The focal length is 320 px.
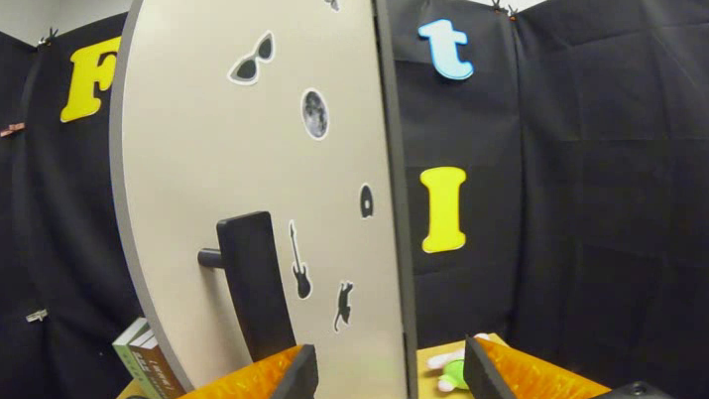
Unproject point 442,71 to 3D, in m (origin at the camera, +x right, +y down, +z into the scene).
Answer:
(0.298, -0.513, 1.026)

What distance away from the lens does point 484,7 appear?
3.360 feet

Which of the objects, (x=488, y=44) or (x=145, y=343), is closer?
(x=145, y=343)

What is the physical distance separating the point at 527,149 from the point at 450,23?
2.067ft

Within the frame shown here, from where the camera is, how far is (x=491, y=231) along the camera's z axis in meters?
1.133

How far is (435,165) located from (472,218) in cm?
26.3

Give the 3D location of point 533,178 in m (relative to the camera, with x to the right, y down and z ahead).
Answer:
(0.676, -0.098, 1.098)

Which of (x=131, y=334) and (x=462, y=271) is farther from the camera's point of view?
(x=462, y=271)

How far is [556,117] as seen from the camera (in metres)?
0.952

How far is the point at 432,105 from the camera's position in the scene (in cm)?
104.4

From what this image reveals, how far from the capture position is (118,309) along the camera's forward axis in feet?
2.431

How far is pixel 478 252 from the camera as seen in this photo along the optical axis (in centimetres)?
113.5

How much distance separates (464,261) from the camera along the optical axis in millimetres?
1129

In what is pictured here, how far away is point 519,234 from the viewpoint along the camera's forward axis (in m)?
1.156

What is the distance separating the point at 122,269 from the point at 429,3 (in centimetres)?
144.2

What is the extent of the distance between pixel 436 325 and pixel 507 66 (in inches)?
47.05

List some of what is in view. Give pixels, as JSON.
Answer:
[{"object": "dark handle", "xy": [255, 286]}, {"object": "cabinet door", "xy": [237, 187]}, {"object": "small green-and-white toy", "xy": [451, 368]}]

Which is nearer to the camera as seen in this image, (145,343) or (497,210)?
(145,343)
